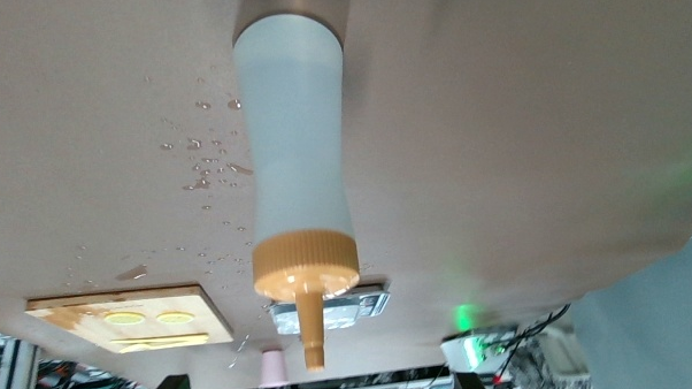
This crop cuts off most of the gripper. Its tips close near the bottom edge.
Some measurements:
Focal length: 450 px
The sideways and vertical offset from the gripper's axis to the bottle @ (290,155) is 0.8in to the left and 3.2in up.
